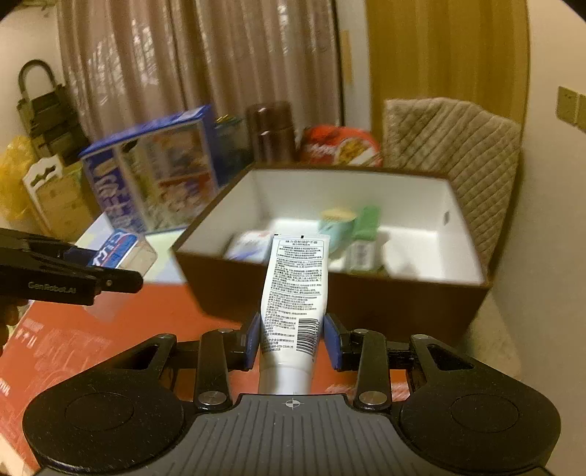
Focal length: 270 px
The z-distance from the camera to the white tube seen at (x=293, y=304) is 0.149m.
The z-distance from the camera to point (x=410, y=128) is 0.572m.
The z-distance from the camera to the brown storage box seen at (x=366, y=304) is 0.256m.
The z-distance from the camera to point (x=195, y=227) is 0.340m.
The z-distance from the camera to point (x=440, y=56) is 0.477m.
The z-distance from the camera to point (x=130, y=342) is 0.338m.
